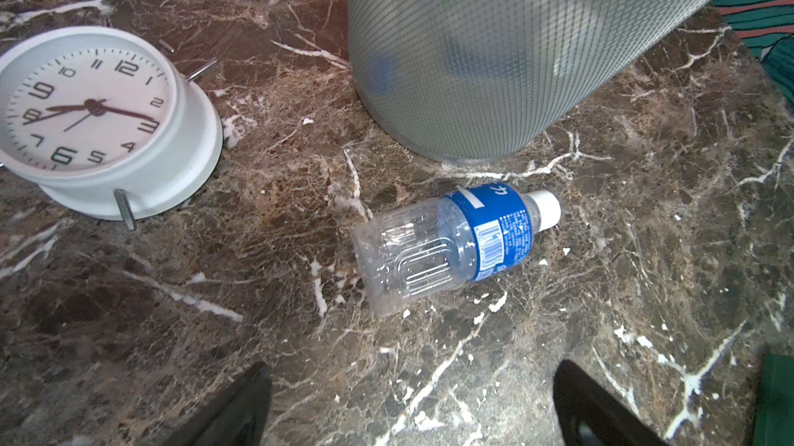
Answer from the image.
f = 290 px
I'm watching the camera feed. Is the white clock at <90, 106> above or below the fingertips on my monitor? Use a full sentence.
The white clock at <90, 106> appears above the fingertips in the image.
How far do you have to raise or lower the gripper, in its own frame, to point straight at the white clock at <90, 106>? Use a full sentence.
In the gripper's own frame, the vertical correction needed to align with the white clock at <90, 106> is 5.9 centimetres up.
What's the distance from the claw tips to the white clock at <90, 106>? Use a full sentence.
The gap between the jaw tips and the white clock at <90, 106> is about 24.0 centimetres.
